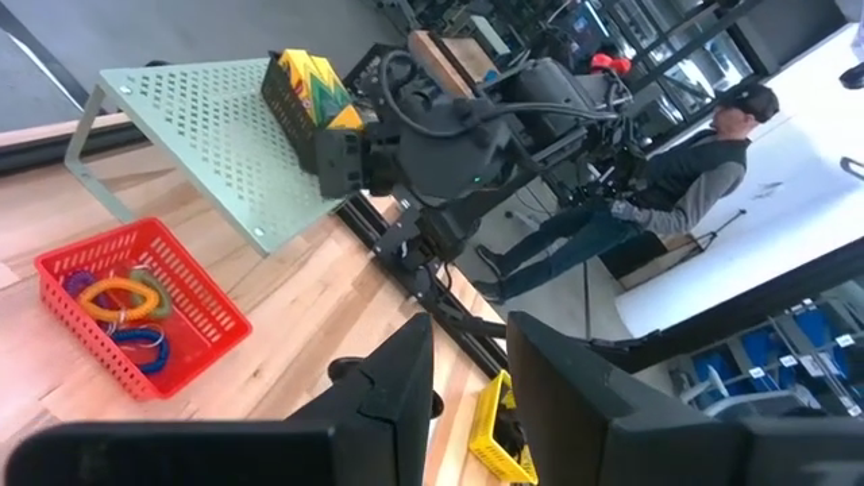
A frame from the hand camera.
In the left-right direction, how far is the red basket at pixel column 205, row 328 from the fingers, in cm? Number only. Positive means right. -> -25.3
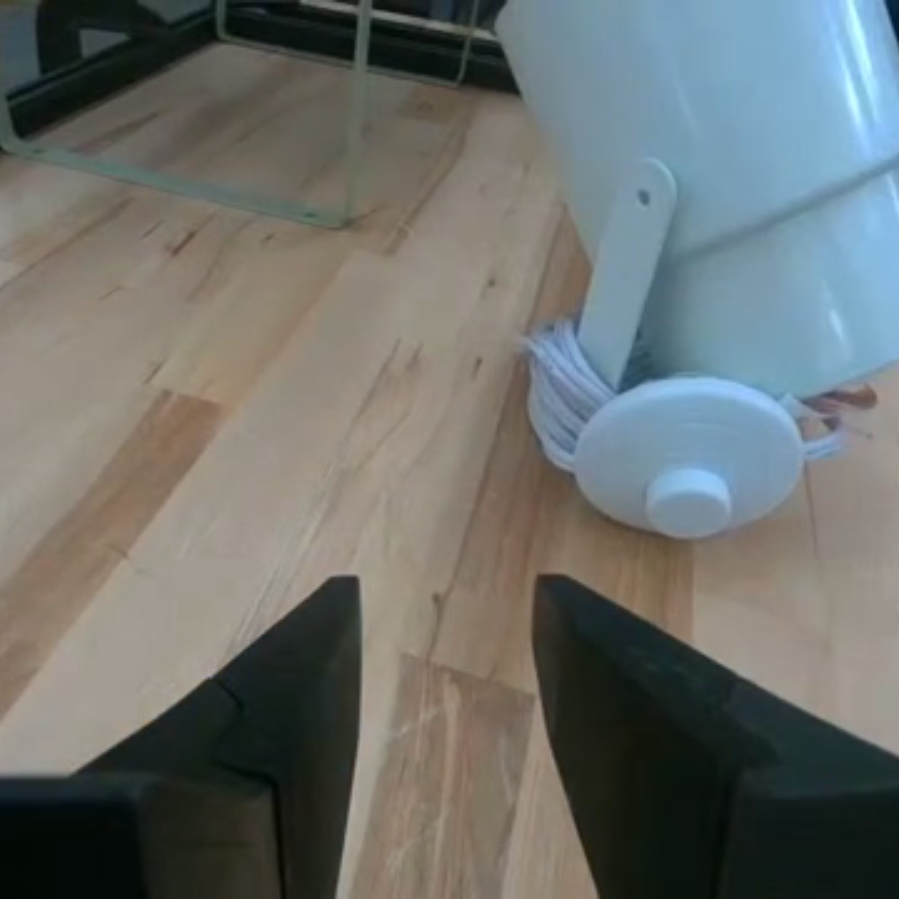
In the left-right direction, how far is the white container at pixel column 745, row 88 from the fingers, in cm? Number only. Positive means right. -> 9.0
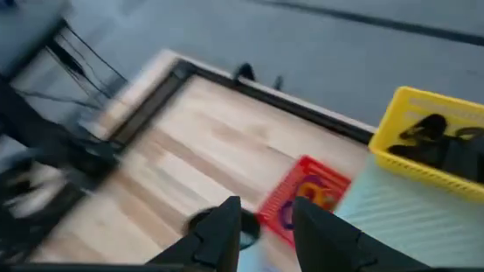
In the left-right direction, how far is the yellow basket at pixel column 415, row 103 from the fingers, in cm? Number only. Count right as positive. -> 22.9
